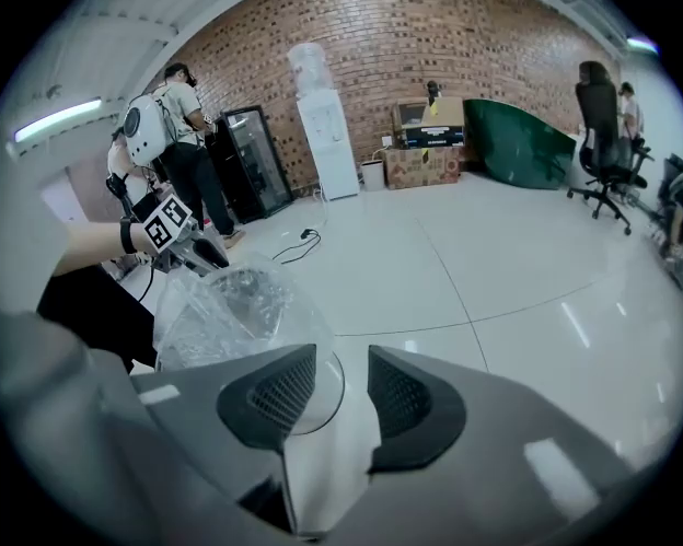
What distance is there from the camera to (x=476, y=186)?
1.01 meters

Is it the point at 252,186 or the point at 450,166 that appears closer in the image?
the point at 450,166

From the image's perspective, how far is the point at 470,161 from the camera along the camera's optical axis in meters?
1.26

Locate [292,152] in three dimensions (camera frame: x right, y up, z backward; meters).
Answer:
(-0.512, 1.250, -1.442)

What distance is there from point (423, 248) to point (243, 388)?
72.1cm

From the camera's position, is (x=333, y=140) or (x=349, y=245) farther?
(x=333, y=140)

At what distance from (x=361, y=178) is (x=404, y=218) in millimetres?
936

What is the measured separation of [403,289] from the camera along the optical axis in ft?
1.74

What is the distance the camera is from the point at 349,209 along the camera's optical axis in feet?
3.73

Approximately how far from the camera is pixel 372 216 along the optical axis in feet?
3.21

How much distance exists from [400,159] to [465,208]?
642 mm

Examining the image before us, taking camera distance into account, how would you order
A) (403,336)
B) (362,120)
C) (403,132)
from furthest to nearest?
(362,120) → (403,132) → (403,336)

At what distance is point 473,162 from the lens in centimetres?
125.4

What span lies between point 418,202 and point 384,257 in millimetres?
600

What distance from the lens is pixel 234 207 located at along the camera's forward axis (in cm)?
152.4

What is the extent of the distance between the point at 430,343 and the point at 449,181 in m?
1.39

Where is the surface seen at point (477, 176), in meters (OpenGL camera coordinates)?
(1.323, 0.921, -1.173)

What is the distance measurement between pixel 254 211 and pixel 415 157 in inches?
62.23

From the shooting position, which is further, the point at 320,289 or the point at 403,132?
the point at 403,132

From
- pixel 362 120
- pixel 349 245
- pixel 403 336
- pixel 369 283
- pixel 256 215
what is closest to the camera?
pixel 403 336

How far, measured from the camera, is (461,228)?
0.68 meters

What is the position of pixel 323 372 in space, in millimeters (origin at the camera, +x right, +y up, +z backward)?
(-47, -262, -397)

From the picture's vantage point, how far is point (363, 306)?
0.52 m
